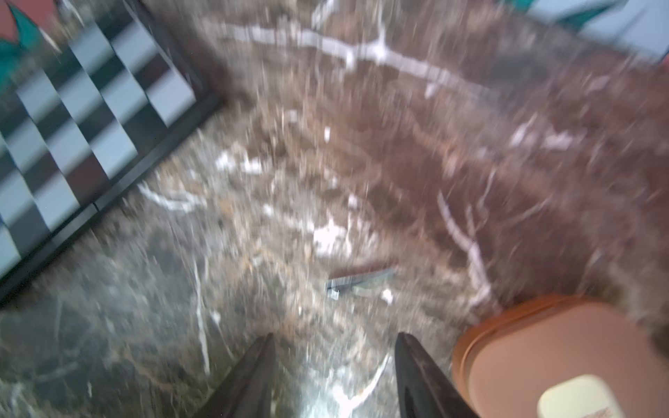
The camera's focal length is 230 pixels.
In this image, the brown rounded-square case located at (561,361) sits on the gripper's right.
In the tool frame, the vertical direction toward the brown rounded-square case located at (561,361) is down.
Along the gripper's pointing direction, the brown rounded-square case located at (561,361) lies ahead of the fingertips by 2.7 centimeters.
